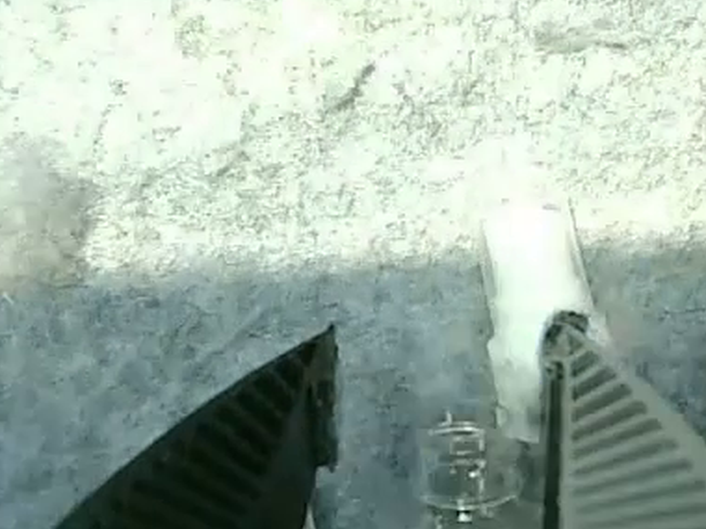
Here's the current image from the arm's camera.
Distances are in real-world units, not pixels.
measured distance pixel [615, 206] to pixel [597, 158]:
10 mm
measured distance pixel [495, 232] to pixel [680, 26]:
50 mm
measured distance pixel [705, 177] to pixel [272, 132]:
82 mm
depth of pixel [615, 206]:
158 mm
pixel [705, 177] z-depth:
156 mm
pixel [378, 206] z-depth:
162 mm
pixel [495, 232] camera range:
160 mm
